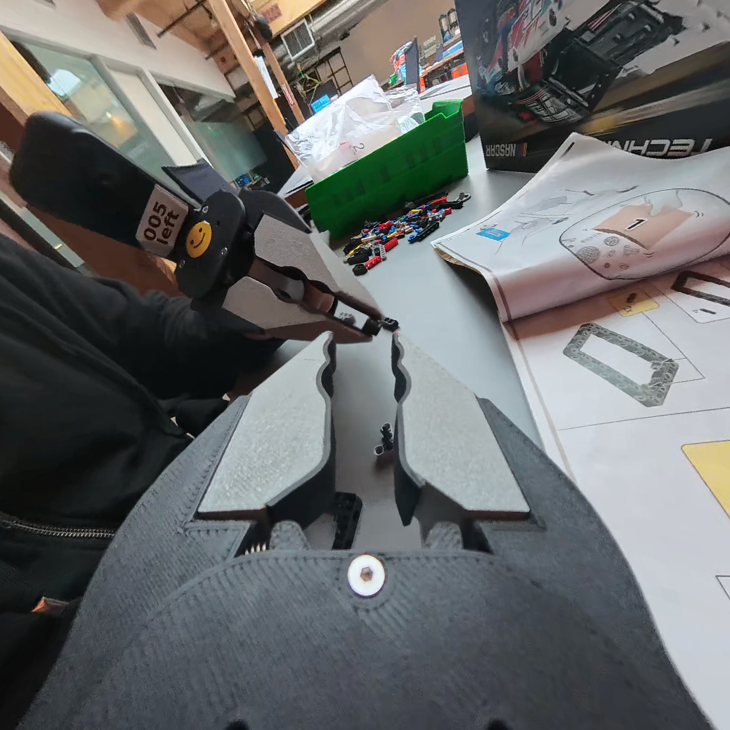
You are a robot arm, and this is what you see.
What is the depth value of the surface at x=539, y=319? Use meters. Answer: about 0.221m
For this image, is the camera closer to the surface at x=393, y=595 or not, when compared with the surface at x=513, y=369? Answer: yes
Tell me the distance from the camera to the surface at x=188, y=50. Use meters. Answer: about 4.835m
